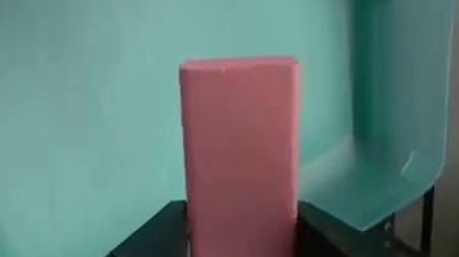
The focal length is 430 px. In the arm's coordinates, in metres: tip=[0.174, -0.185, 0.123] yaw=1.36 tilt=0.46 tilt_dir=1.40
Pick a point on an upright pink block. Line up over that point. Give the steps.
Upright pink block: at (238, 200)
Where the gripper would land: (232, 225)
Gap right in the picture ≈ -0.006 m
Gap up in the picture ≈ 0.013 m
Picture right, in the arm's axes = (cos(yaw), sin(yaw)) = (cos(1.36), sin(1.36)) = (0.209, 0.978)
Picture up, in the arm's axes = (-sin(yaw), cos(yaw)) = (-0.978, 0.209)
Move = gap right × picture right + gap up × picture up = -0.006 × (0.209, 0.978) + 0.013 × (-0.978, 0.209) = (-0.014, -0.003) m
Goal = tip + move = (0.174, -0.185) + (-0.014, -0.003) = (0.160, -0.188) m
Length of the move = √((-0.014)² + (-0.003)²) = 0.014 m
Lined up before the move (within 0.02 m)? 0.014 < 0.02, so yes
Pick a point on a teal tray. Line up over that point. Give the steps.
Teal tray: at (37, 141)
Where the gripper would land: (232, 225)
Gap right in the picture ≈ -0.033 m
Gap up in the picture ≈ -0.010 m, ignoring height (the point only appears above the landing spot because of the viewpoint)
Picture right, in the arm's axes = (cos(yaw), sin(yaw)) = (cos(1.36), sin(1.36)) = (0.209, 0.978)
Picture up, in the arm's axes = (-sin(yaw), cos(yaw)) = (-0.978, 0.209)
Move = gap right × picture right + gap up × picture up = -0.033 × (0.209, 0.978) + (-0.010) × (-0.978, 0.209) = (0.003, -0.034) m
Goal = tip + move = (0.174, -0.185) + (0.003, -0.034) = (0.177, -0.219) m
Length of the move = √(0.003² + (-0.034)²) = 0.034 m
Lined up before the move (within 0.02 m)? 0.034 ≥ 0.02, so no
